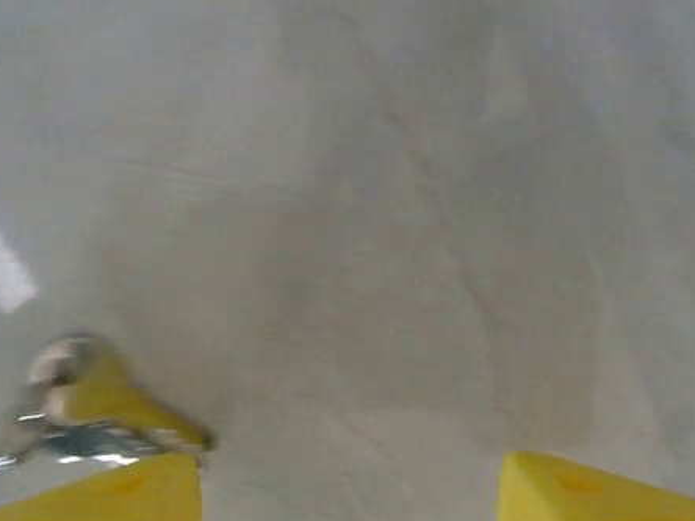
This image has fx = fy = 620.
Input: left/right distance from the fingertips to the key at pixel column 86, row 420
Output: 4.4 centimeters to the left
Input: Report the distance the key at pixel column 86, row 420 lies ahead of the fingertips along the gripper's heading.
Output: 1.2 centimeters
